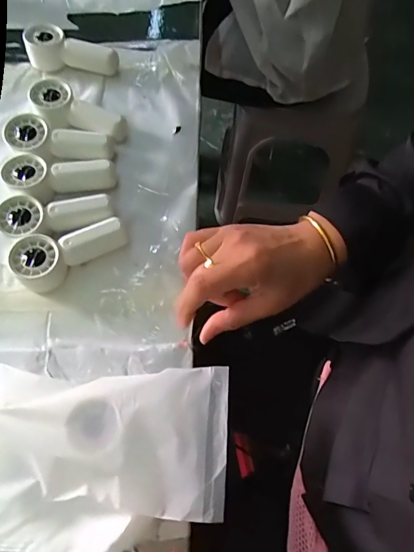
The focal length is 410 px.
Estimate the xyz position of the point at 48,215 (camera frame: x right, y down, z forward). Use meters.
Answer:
(-0.154, -0.059, 0.396)

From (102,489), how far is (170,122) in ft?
1.258

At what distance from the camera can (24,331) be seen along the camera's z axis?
38.0 cm

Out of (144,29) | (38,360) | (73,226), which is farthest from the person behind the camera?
(144,29)

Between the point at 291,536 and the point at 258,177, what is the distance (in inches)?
43.24

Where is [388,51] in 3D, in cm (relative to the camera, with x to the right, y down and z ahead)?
(60.8, -75.3, 136.5)

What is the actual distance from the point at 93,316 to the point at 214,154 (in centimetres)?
112.8

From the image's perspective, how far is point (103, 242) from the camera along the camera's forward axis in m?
0.399

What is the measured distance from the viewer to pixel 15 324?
38.3 cm

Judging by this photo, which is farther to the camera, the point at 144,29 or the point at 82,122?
the point at 144,29

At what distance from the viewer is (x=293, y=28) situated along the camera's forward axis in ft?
2.089

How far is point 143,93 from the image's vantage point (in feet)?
1.637

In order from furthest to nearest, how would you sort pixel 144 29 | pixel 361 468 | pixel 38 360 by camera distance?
pixel 144 29 → pixel 38 360 → pixel 361 468

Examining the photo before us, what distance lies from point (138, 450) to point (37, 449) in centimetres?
7.9

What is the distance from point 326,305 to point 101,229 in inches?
10.82

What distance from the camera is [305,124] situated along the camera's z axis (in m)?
0.883

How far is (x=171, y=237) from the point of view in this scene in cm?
41.8

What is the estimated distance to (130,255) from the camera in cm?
41.1

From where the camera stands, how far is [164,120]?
0.479 m

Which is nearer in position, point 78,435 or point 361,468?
point 361,468

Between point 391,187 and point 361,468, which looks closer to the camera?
point 361,468

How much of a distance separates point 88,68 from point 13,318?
1.046 feet

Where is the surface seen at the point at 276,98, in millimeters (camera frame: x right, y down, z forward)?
(130, -334, 765)
